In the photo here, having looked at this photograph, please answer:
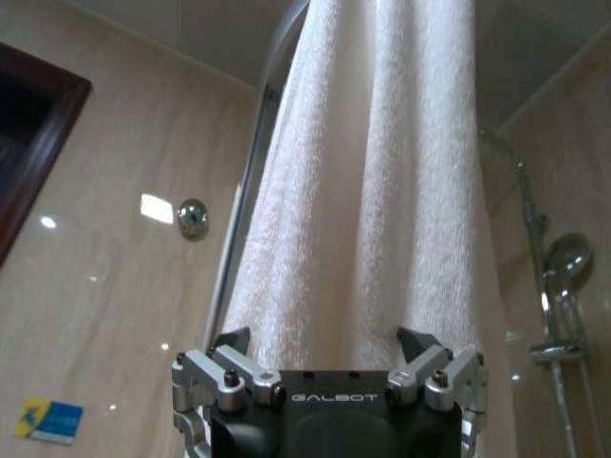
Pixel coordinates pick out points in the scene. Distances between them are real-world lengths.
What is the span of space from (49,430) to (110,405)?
5.75 inches

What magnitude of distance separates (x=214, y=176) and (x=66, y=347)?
0.65m

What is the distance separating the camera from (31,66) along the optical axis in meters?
1.18

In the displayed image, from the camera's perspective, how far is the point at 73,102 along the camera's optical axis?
3.888 ft

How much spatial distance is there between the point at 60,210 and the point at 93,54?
1.771 feet

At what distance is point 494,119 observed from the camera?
139.1 centimetres

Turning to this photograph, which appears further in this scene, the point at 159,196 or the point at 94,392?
the point at 159,196

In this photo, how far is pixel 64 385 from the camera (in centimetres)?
91.3

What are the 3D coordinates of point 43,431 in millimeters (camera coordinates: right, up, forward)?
(-743, -420, 859)

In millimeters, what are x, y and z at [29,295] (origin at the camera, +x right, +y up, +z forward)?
(-880, -151, 966)

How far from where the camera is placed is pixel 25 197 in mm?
1063

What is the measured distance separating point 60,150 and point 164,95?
1.342 feet

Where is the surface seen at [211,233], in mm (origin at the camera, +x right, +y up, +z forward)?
(-377, -5, 1188)

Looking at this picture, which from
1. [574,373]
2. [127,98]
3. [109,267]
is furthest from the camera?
[127,98]

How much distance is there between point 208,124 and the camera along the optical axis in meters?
1.34

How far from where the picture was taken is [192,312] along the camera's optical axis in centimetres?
107.5

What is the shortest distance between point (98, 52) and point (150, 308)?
877mm

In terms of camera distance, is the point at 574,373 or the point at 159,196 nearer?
the point at 574,373

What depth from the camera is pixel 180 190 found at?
1.21 metres

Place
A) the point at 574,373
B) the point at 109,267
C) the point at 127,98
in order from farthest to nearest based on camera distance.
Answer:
the point at 127,98 > the point at 109,267 > the point at 574,373

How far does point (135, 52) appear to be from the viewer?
1.35 metres

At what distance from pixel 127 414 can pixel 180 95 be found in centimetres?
94.7

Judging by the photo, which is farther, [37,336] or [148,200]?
[148,200]
